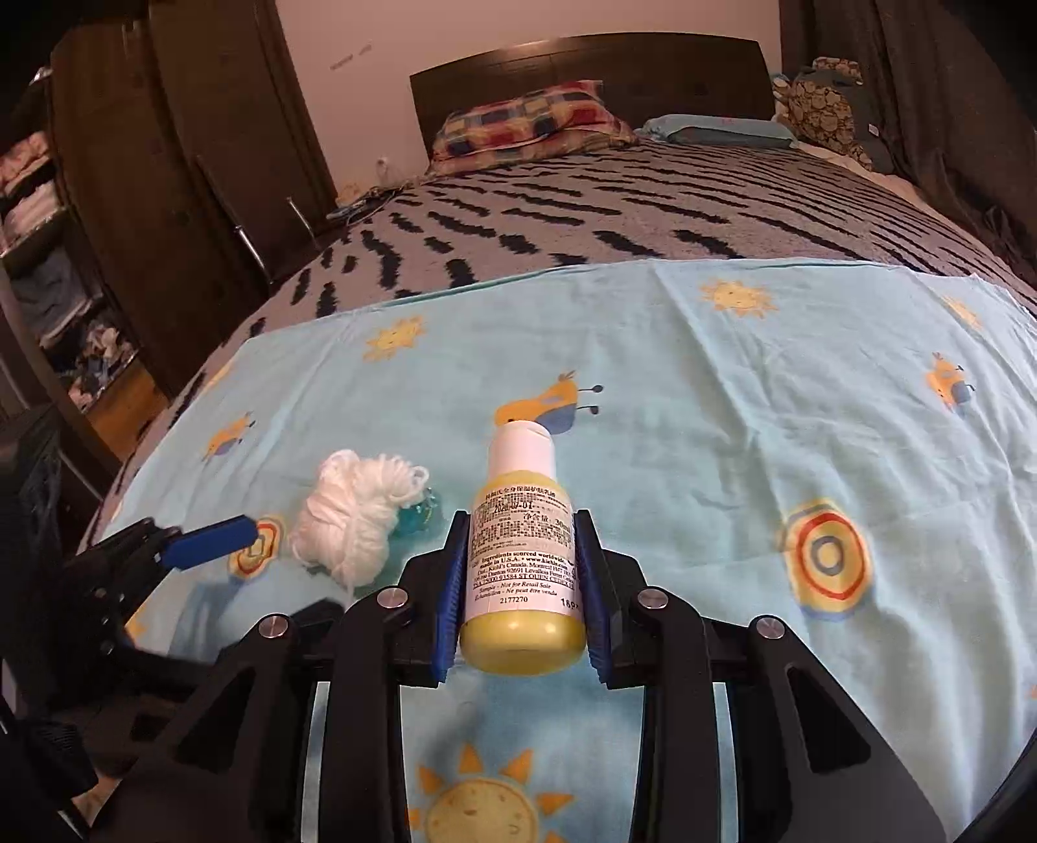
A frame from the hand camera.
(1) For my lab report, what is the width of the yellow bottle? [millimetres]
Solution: Approximately 27 mm.
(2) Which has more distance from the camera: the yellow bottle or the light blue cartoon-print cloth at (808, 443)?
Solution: The light blue cartoon-print cloth.
